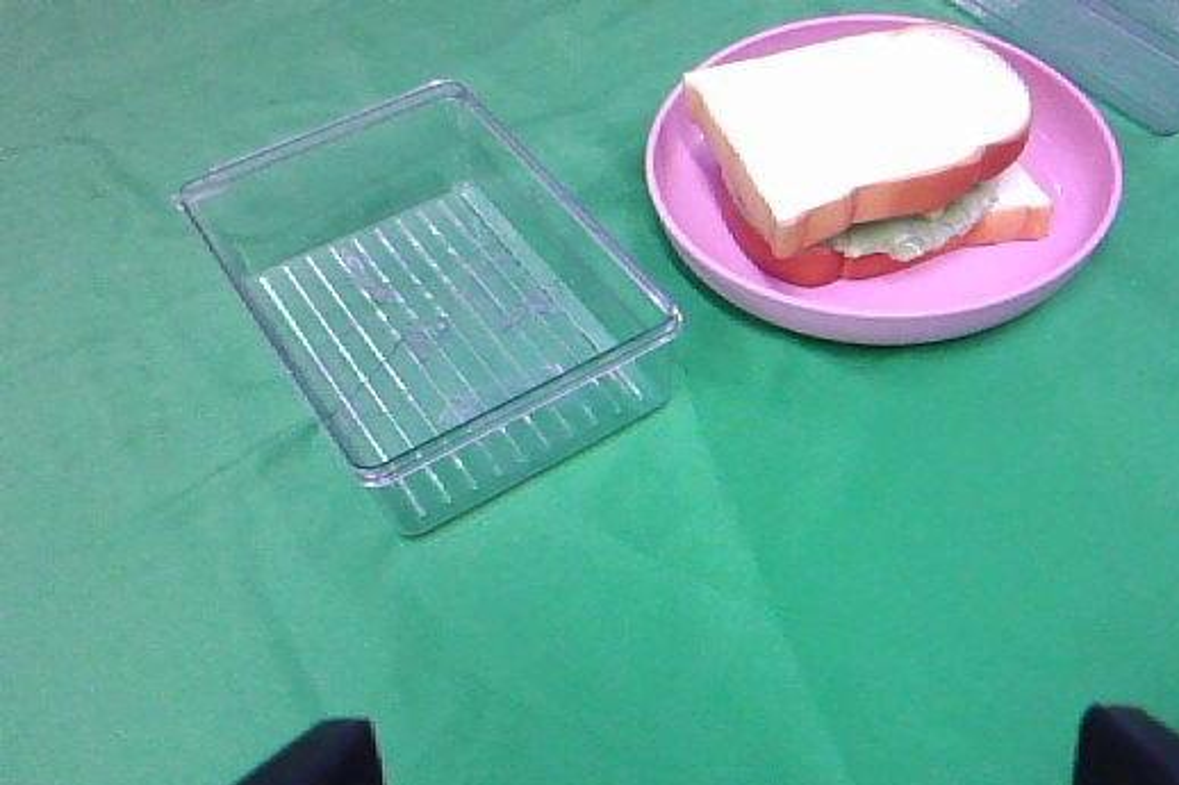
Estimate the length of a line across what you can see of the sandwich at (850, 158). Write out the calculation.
True size ~ 13.4 cm
Edge pixels: (720, 187), (1029, 119)
Size in the image = sqrt((1029 - 720)**2 + (187 - 119)**2) = 316 px
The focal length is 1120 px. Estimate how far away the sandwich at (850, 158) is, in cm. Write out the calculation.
Depth = focal length * true size / size in the image = 1120 * 13.4 / 316 = 47.5 cm
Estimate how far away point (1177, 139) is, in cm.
55.4
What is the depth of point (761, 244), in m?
0.492
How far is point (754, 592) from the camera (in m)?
0.408
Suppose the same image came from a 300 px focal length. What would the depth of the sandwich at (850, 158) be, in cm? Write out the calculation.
Depth = focal length * true size / size in the image = 300 * 13.4 / 316 = 12.7 cm
